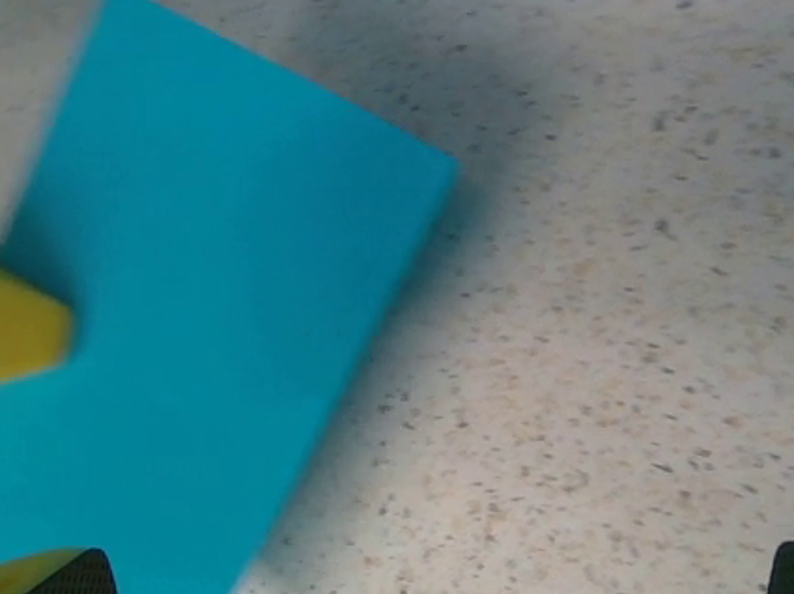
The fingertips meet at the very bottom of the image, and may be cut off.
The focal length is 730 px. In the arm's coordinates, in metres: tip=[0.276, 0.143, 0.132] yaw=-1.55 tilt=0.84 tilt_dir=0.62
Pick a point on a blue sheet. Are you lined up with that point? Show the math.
Blue sheet: pixel (228, 221)
Where the gripper would land if it went straight down: (691, 520)
Error right in the picture ≈ -0.081 m
Error up in the picture ≈ 0.074 m
Picture right, in the arm's axes = (cos(yaw), sin(yaw)) = (cos(-1.55), sin(-1.55)) = (0.021, -1.000)
Picture up, in the arm's axes = (-sin(yaw), cos(yaw)) = (1.000, 0.021)
Move = error right × picture right + error up × picture up = -0.081 × (0.021, -1.000) + 0.074 × (1.000, 0.021) = (0.072, 0.083) m
Goal = tip + move = (0.276, 0.143) + (0.072, 0.083) = (0.348, 0.226) m
Distance to move = √(0.072² + 0.083²) = 0.110 m
Lined up (within 0.02 m)? 0.110 ≥ 0.02, so no
